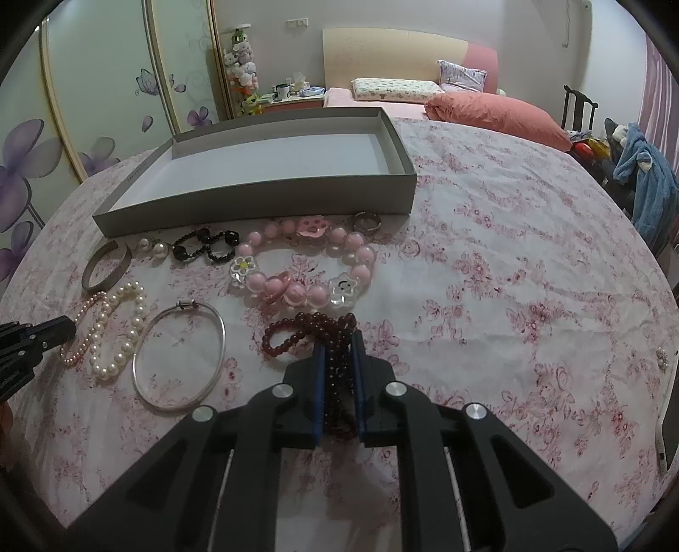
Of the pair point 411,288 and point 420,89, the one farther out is point 420,89.
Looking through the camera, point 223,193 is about 0.176 m away.
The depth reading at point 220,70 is 1.500 m.
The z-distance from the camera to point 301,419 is 0.066 m.
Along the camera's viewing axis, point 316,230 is 0.175 m out.
